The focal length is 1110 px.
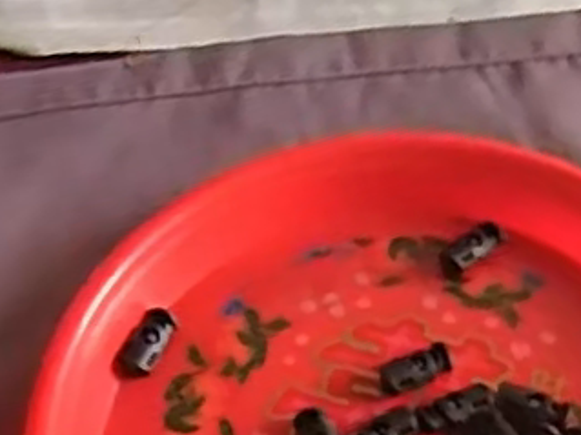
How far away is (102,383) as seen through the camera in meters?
0.41

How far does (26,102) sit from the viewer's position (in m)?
0.52

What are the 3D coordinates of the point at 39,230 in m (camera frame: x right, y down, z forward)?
(-0.106, 0.005, 0.470)

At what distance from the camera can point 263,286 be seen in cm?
44.7

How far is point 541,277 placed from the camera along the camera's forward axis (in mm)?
447

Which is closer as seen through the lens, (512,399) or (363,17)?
(512,399)

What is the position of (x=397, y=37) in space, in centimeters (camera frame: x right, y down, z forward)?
(5.2, -8.6, 53.5)

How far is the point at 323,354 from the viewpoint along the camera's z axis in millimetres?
426

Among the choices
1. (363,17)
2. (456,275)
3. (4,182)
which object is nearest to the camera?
(456,275)

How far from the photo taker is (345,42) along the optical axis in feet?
1.75

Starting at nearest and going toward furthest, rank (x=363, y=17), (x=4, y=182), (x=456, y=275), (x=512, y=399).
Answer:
(x=512, y=399), (x=456, y=275), (x=4, y=182), (x=363, y=17)

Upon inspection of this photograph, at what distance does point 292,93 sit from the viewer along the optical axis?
0.52 meters

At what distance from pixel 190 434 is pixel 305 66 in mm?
198

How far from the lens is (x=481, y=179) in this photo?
1.453ft

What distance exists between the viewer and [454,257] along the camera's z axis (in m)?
0.44

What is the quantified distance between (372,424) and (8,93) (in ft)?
0.81

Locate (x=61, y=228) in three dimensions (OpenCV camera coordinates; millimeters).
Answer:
(-98, 5, 473)

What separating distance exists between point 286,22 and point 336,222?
0.14 m

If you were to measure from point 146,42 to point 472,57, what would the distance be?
6.20 inches

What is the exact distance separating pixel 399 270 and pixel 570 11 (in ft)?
0.58

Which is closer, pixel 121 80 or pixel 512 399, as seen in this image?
pixel 512 399

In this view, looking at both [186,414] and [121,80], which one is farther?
[121,80]

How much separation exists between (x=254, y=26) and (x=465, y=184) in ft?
0.52
